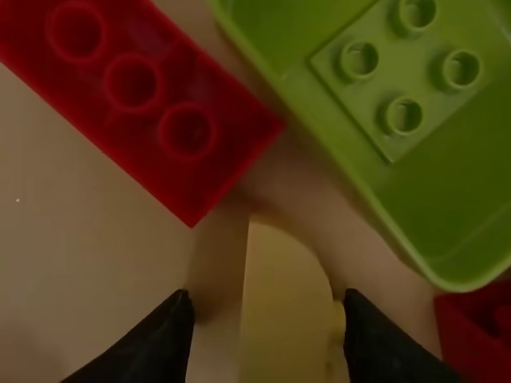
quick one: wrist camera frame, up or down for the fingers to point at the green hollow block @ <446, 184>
up
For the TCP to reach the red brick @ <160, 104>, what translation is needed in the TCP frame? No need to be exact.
left 2 centimetres / up 6 centimetres / forward 1 centimetre
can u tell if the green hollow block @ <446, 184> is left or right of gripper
right
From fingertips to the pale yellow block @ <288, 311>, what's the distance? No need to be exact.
2 centimetres
